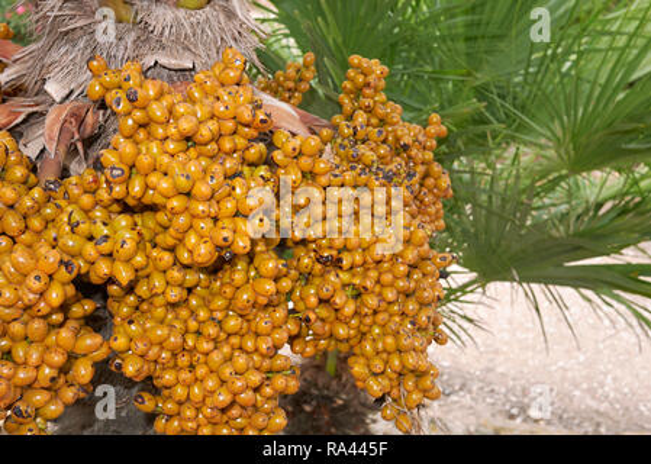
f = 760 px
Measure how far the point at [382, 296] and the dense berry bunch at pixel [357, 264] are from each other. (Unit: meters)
roughly 0.037 meters
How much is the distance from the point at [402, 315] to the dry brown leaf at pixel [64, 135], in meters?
roughly 0.323 meters
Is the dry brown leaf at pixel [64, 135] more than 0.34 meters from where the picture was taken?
yes
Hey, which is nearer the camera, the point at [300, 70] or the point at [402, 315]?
the point at [402, 315]
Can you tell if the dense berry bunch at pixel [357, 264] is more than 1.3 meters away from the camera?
no
